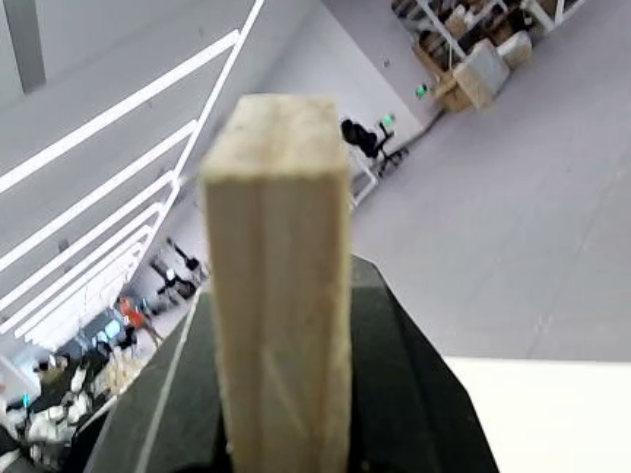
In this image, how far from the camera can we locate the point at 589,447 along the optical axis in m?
0.448

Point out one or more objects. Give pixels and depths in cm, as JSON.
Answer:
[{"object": "wooden leg", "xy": [278, 308], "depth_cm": 5.6}]

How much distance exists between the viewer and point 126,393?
6.4 cm

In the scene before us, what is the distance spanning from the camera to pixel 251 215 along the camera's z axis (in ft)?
0.171

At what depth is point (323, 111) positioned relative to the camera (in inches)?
2.73

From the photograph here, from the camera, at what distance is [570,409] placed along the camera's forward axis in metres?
0.495

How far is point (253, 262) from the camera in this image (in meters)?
0.054

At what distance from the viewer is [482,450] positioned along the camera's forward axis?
5.9 cm
